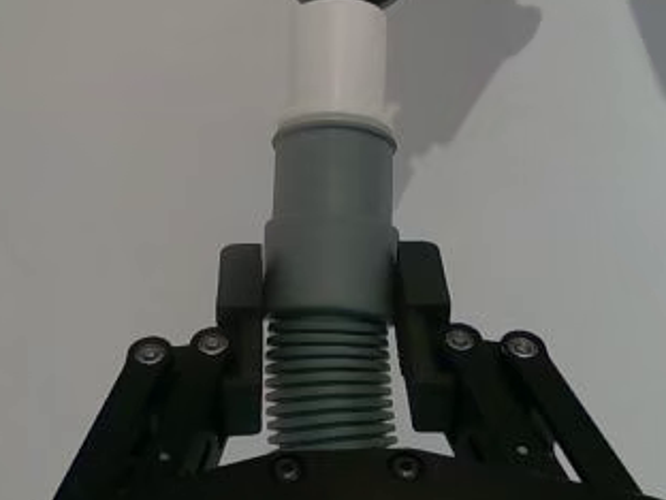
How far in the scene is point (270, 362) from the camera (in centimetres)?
16.3

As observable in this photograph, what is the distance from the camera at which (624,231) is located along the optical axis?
0.277 metres

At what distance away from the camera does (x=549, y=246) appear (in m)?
0.284

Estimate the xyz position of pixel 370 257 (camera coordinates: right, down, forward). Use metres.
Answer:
(0.007, 0.001, 0.162)

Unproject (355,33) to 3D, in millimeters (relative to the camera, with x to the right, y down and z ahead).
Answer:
(5, -45, 171)

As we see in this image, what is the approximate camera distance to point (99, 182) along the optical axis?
1.128 feet

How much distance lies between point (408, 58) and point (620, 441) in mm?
147

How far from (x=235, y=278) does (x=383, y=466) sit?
2.17 inches

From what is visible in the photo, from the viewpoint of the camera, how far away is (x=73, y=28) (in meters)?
0.355

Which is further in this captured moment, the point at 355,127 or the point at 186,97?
the point at 186,97

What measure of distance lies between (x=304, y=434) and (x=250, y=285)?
29mm

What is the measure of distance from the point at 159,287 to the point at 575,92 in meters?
0.172

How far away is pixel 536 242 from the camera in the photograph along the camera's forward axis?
0.286 m

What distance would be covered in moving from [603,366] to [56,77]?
24.7 cm

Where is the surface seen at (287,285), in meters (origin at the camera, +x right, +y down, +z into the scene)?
(-0.009, 0.006, 0.161)

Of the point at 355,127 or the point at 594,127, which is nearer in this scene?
the point at 355,127

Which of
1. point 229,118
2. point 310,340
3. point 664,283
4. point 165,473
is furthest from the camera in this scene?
point 229,118

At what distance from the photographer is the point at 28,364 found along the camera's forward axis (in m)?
0.347

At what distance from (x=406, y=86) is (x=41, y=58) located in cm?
16.6

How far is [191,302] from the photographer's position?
1.075 feet

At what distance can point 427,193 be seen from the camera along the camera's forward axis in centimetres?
29.9

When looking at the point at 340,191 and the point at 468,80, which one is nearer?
the point at 340,191

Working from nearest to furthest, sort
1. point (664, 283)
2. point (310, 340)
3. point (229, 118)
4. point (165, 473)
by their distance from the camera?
point (165, 473), point (310, 340), point (664, 283), point (229, 118)
